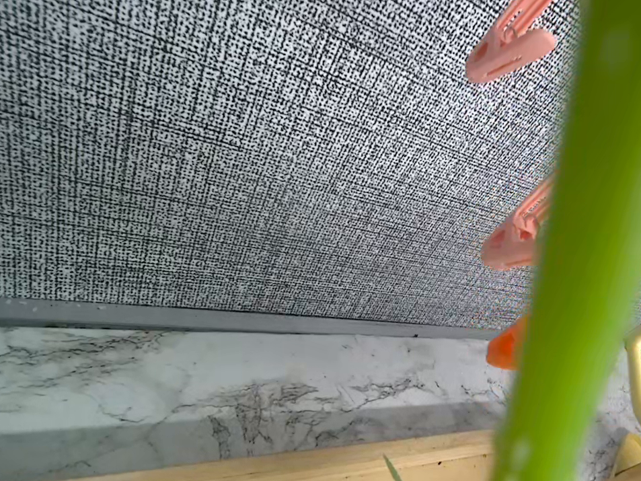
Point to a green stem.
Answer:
(594, 203)

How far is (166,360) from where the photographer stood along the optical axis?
1.514ft

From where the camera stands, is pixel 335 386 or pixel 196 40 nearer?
pixel 196 40

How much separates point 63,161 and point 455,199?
1.093ft

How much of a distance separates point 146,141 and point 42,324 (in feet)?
0.576

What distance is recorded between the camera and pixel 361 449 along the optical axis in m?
0.410

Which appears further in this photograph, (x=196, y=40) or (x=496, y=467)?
(x=196, y=40)

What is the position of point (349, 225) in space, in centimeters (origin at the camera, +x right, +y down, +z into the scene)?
(3.5, -1.3, 49.0)

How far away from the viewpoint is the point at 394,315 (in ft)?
1.971

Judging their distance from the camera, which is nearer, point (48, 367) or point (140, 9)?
point (140, 9)

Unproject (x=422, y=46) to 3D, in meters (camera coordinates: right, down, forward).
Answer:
(0.082, -0.139, 0.359)

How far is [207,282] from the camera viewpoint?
50.9 centimetres

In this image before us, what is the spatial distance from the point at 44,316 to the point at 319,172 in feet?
0.836

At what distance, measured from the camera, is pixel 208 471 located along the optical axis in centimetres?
36.4

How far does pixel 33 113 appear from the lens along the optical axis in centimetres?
37.3

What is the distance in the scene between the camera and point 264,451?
43.4 cm

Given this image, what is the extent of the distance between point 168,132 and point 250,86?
72mm

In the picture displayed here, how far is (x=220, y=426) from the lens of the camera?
1.433 ft
